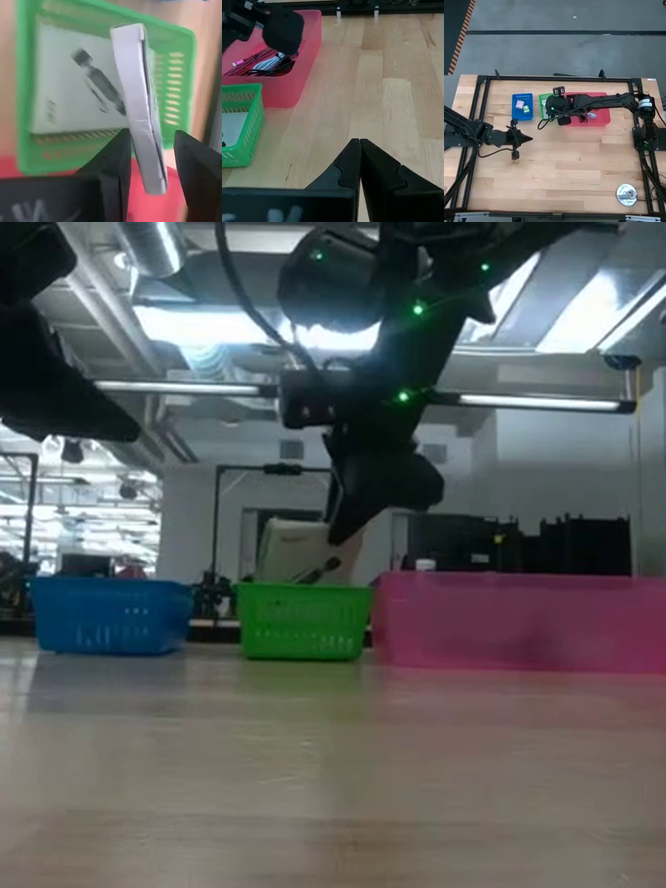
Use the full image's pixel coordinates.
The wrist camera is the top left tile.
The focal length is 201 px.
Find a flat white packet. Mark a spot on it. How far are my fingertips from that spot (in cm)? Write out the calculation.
Where the fingertips would meet: at (155, 144), depth ≈ 10.9 cm
Flat white packet: at (139, 105), depth ≈ 8.5 cm
Forward = object depth - fingertip depth = 8.5 - 10.9 = -2.4 cm
Right of the fingertips ≈ -0.9 cm
Down from the fingertips ≈ -2.0 cm
Straight-line distance = sqrt(forward^2 + right^2 + down^2) = sqrt((-2.4)^2 + (-0.9)^2 + (-2.0)^2) = 3.3 cm
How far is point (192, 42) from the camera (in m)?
0.190
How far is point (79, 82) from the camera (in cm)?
17.1
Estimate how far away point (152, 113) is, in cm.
8.7
